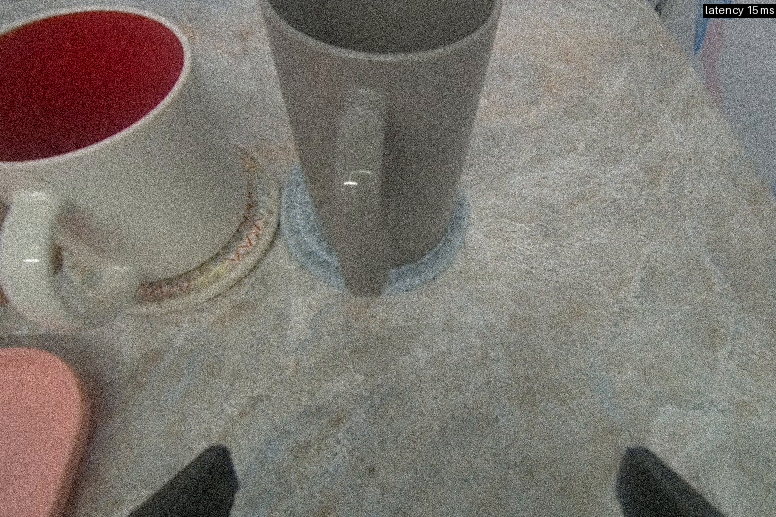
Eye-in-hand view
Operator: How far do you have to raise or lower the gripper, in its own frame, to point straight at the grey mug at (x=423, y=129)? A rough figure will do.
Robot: up 57mm
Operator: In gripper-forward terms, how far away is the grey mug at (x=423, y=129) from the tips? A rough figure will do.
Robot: 78mm
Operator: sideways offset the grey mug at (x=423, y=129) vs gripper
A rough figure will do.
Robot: left 4mm
